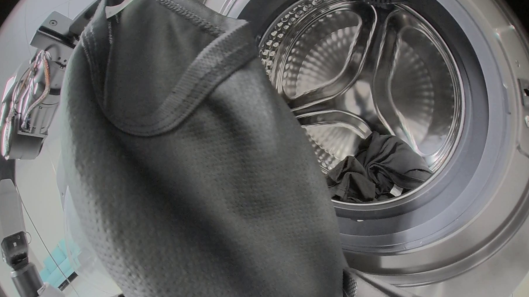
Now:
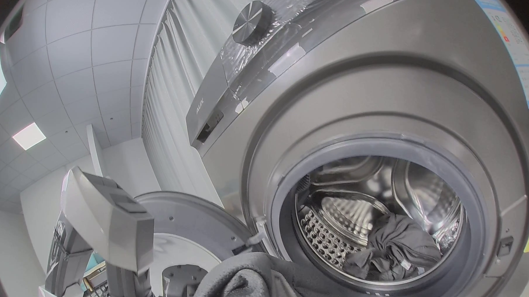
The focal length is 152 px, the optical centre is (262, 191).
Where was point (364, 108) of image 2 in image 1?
out of view
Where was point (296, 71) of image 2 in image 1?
out of view
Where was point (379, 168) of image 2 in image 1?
[356, 80]
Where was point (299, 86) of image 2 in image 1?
out of view
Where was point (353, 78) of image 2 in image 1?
out of view
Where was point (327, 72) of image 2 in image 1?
out of view
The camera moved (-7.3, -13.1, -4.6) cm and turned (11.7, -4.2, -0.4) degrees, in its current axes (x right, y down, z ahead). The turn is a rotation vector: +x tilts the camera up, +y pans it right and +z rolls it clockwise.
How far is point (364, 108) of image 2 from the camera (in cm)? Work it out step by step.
In image 1: out of view, so can't triangulate
Estimated depth ≈ 11.4 cm
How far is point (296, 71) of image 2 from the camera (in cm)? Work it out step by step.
In image 1: out of view, so can't triangulate
Estimated depth ≈ 12.8 cm
